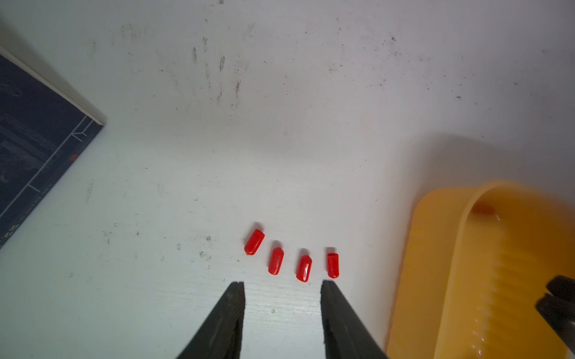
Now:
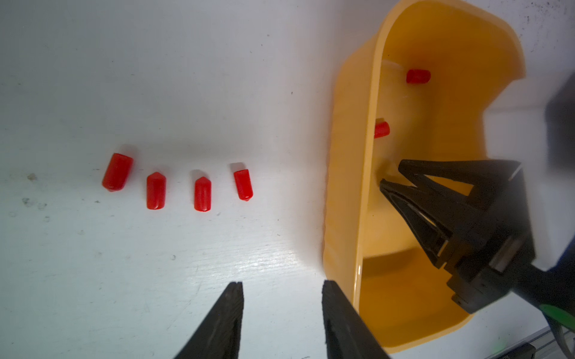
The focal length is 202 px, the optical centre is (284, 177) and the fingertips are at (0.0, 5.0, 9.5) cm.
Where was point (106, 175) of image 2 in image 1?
[247, 243]
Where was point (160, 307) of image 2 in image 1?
[255, 349]
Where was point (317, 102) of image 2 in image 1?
[394, 209]
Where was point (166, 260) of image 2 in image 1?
[268, 312]
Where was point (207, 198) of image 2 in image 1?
[307, 271]
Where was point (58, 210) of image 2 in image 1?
[215, 262]
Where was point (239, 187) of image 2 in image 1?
[330, 267]
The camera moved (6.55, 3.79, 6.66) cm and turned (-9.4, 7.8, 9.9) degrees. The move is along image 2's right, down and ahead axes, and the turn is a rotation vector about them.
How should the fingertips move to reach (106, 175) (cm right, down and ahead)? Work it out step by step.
Same point in image 1: (247, 243)
Lens distortion: small
Corrected for the turn = (247, 243) rotated by (9.4, -7.8, -9.9) degrees = (229, 217)
Parallax in x = 229 − 106 = 123 px
Pixels from centre = 229 − 284 = -55 px
Depth = (focal length × move right − pixels from centre × move ahead) ÷ parallax = (202 × 6.55 − (-55) × 6.66) ÷ 123 = (1323.1 − (-366.3)) ÷ 123 = 1689.4 ÷ 123 = 13.7 cm
Right of the camera = (x − centre x) × depth ÷ focal length = (106 − 284) × 13.7 ÷ 202 = -12.1 cm
Down from the camera = (y − centre y) × depth ÷ focal length = (175 − 177) × 13.7 ÷ 202 = -0.1 cm
From the fingertips = (right, down, depth) − fingertips = (-12.1, -0.1, 13.7) − (0.0, 5.0, 9.5) = (-12.1, -5.1, 4.2) cm
Between the fingers? no
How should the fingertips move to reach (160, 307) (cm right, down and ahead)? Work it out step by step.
Same point in image 1: (255, 349)
Lens distortion: small
Corrected for the turn = (255, 349) rotated by (9.4, -7.8, -9.9) degrees = (256, 305)
Parallax in x = 256 − 160 = 96 px
Pixels from centre = 256 − 284 = -28 px
Depth = (focal length × move right − pixels from centre × move ahead) ÷ parallax = (202 × 6.55 − (-28) × 6.66) ÷ 96 = (1323.1 − (-186.48)) ÷ 96 = 1509.58 ÷ 96 = 15.7 cm
Right of the camera ≈ -9.7 cm
Down from the camera ≈ 9.5 cm
From the fingertips = (right, down, depth) − fingertips = (-9.7, 9.5, 15.7) − (0.0, 5.0, 9.5) = (-9.7, 4.5, 6.2) cm
Between the fingers? no
